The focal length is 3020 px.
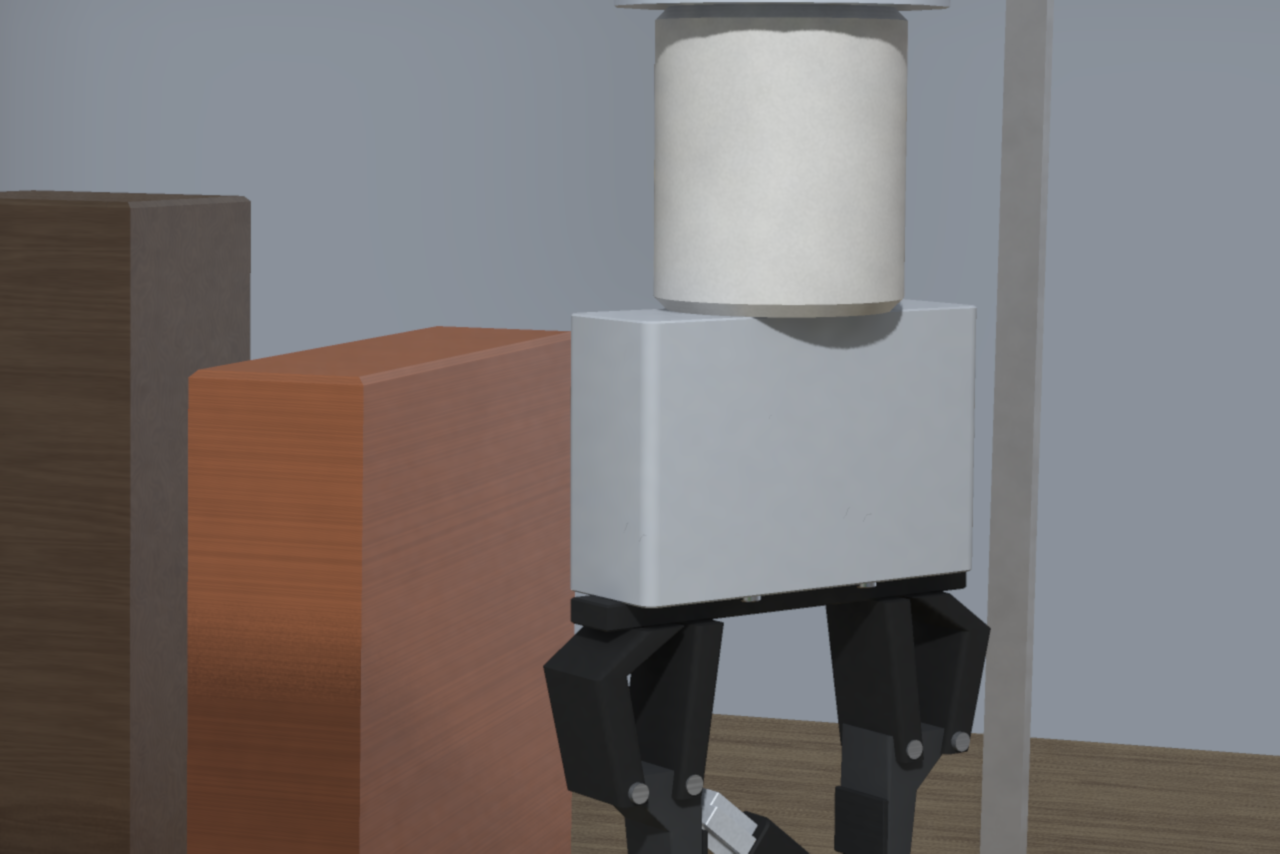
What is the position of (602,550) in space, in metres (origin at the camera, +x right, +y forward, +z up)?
(-0.008, 0.670, -0.027)

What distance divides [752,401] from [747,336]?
15 mm

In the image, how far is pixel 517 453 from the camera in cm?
180.4

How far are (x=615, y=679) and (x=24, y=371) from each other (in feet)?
4.781

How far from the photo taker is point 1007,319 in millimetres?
3653

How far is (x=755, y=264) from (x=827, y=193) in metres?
0.022

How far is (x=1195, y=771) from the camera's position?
4626 mm

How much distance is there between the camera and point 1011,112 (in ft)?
11.902

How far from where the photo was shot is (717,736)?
15.817 ft

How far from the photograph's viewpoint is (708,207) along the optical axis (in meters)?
0.666

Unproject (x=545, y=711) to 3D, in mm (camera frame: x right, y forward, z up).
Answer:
(-59, 1882, -177)

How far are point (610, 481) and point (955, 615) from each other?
0.334 feet

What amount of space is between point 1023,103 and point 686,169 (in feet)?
9.860

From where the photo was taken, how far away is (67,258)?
2.038m

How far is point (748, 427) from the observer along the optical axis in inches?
26.36

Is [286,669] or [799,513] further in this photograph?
[286,669]

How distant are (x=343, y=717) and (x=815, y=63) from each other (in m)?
0.965

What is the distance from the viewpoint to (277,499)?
1574 millimetres

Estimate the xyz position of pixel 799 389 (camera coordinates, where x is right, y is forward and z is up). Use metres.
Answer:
(0.036, 0.677, 0.008)

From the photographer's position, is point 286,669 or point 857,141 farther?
point 286,669
